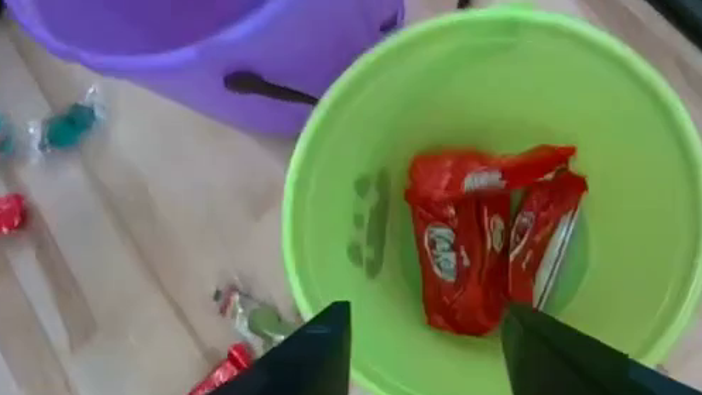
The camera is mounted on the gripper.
Determine whether the green bucket @ (651, 182) is positioned to the right of the gripper in the frame. Yes or no?
Answer:
yes
How much approach distance remains between the fingertips and the green bucket @ (651, 182), in centimetres?
Answer:
7.4 cm forward.
Homework: given the wrist camera view, must the robot's hand move up or down to point directly at the green bucket @ (651, 182)?
Answer:
Shift up.
